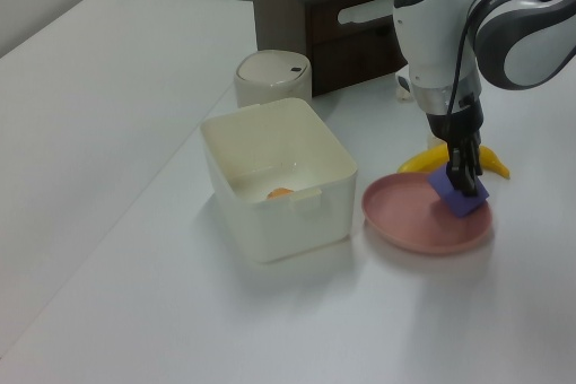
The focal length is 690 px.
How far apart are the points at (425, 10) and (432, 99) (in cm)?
13.5
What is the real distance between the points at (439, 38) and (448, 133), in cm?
16.0
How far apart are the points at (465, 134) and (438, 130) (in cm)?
3.7
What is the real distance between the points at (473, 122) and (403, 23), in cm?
18.8
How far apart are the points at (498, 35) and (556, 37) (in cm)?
6.1
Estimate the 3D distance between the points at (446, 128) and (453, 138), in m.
0.019
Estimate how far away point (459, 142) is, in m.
0.956
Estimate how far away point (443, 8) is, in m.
0.824
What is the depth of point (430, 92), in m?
0.900
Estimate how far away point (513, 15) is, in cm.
77.0
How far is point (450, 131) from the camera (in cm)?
94.6
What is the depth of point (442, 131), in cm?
95.3
